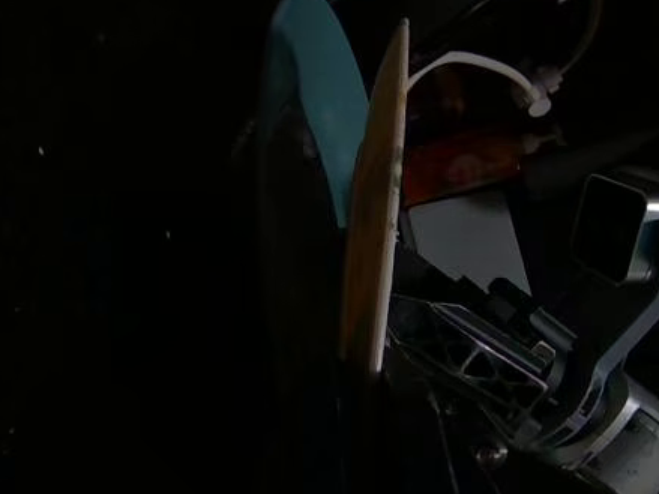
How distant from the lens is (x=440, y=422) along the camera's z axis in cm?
8.0

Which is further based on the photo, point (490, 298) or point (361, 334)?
point (490, 298)

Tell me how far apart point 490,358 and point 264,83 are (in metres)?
0.121

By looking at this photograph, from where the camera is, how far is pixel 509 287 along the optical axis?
0.888 feet

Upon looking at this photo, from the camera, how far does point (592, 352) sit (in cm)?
25.8

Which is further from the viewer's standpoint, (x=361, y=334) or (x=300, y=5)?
(x=300, y=5)

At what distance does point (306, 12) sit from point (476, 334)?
0.124 metres

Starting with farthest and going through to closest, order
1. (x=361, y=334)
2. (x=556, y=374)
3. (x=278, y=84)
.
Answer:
(x=556, y=374) → (x=278, y=84) → (x=361, y=334)

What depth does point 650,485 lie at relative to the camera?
0.275 meters

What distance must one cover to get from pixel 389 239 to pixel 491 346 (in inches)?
5.15

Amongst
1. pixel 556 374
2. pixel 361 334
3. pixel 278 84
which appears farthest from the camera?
pixel 556 374

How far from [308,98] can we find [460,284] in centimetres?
12.2

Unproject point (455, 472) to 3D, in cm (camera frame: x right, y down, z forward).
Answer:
(1.6, 2.8, 7.3)

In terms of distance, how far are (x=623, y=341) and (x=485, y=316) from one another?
0.196ft

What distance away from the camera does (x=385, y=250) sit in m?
0.098

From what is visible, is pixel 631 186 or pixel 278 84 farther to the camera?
pixel 631 186

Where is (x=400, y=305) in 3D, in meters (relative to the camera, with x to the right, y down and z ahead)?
(0.024, 0.020, 0.209)

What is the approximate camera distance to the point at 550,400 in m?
0.251

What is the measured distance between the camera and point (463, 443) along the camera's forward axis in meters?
0.078

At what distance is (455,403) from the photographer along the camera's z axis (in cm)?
23.0

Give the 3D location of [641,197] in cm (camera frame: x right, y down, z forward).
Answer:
(12.3, -1.9, 24.4)

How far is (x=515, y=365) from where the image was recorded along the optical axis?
22.1 cm

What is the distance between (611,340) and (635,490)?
0.256ft
